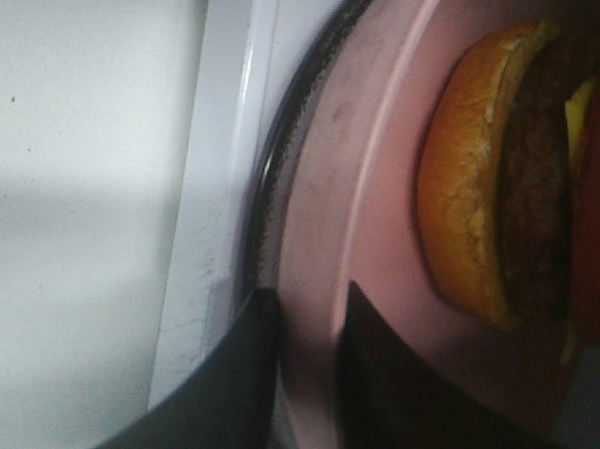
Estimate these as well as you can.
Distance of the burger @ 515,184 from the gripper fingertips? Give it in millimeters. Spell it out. Seventy-seven millimetres
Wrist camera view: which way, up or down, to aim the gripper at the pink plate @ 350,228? Up
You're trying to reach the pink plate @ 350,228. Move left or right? Right
